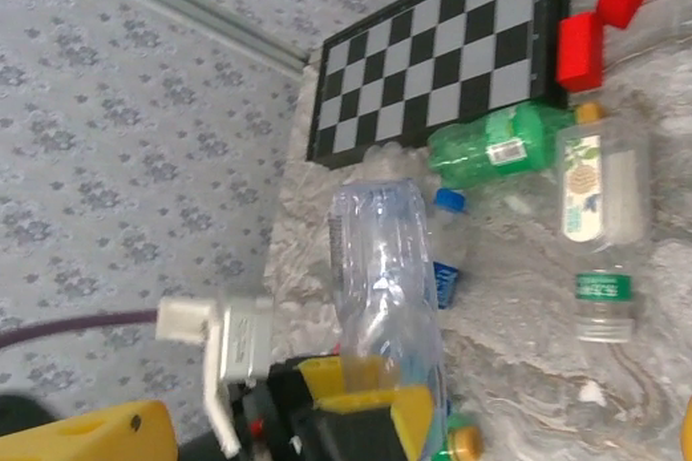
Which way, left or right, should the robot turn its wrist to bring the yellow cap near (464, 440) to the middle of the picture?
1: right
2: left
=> 1: right
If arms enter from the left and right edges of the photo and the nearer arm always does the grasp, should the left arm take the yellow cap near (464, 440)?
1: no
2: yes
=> 1: no
